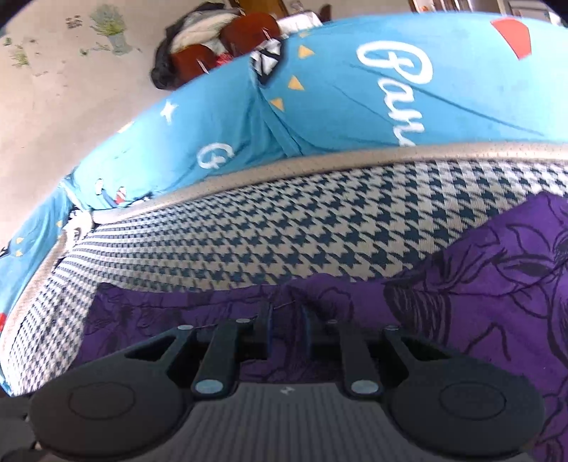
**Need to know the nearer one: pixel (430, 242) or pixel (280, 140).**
pixel (430, 242)

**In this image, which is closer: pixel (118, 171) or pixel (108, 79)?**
pixel (118, 171)

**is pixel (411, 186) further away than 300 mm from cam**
no

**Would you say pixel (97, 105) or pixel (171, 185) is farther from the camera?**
pixel (97, 105)

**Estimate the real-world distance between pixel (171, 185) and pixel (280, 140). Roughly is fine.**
248 mm

